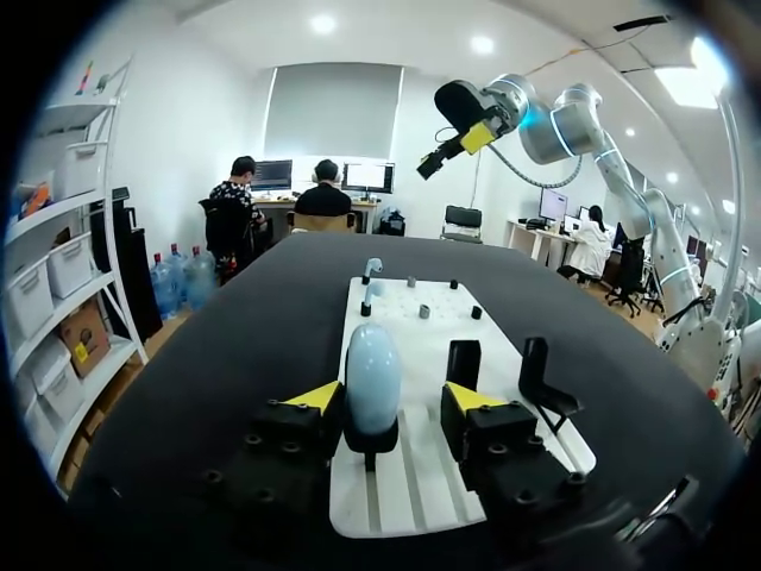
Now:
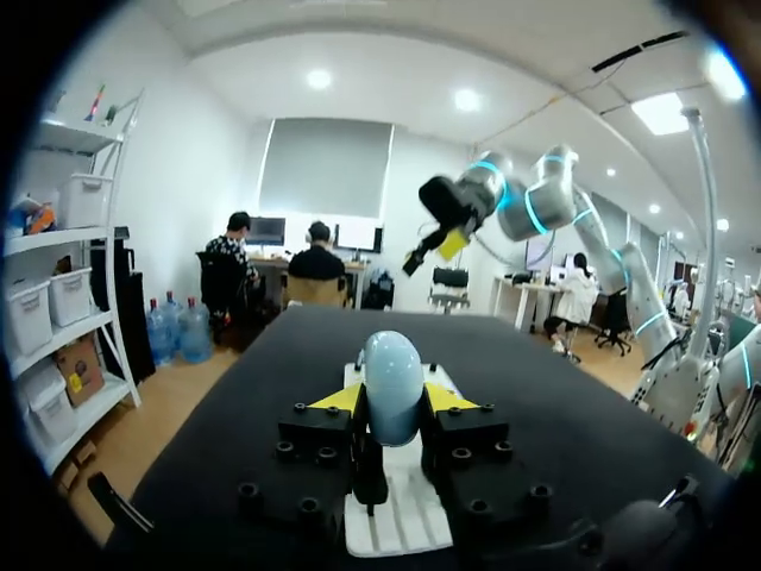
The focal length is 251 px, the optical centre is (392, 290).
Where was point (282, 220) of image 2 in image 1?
[288, 162]
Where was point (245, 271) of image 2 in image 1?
[251, 214]
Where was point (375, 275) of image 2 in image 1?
[385, 213]
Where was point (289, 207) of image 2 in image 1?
[296, 151]
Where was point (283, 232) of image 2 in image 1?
[290, 175]
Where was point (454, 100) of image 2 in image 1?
[470, 44]
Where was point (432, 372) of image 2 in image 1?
[453, 291]
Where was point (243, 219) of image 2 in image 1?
[247, 163]
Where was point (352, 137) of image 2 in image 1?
[360, 79]
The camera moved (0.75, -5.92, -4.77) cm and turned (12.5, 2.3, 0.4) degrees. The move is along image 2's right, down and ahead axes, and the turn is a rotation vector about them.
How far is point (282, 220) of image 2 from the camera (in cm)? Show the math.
Same point in image 1: (288, 162)
Lens distortion: too large to triangulate
Estimated depth ~ 247.1 cm
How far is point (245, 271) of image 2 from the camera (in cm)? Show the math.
Same point in image 1: (251, 214)
Lens distortion: too large to triangulate
Estimated depth ~ 171.5 cm
